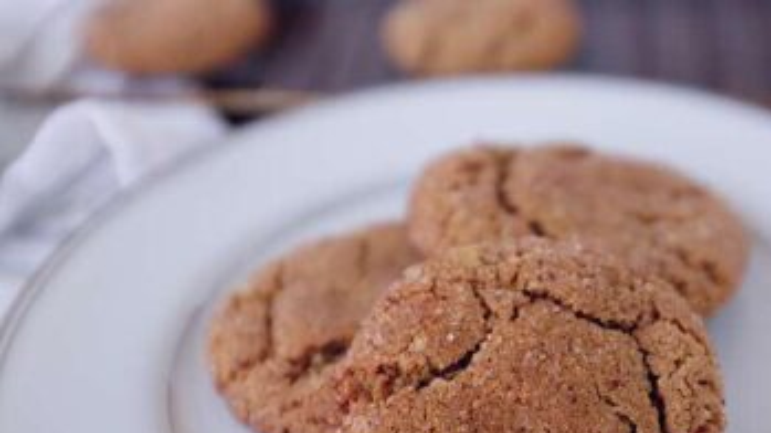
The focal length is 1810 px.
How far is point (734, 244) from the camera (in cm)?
39.7
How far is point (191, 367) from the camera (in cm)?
39.6
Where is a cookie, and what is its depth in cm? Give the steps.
Position in the image: (584, 213)
Opposite edges: (420, 177), (747, 244)
Size in pixels = sqrt((747 - 420)**2 + (244 - 177)**2) = 334 px
Actual size ~ 7.3 cm
Depth = focal length * actual size / size in pixels = 1810 * 7.3 / 334 = 39.6 cm
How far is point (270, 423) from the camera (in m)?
0.37
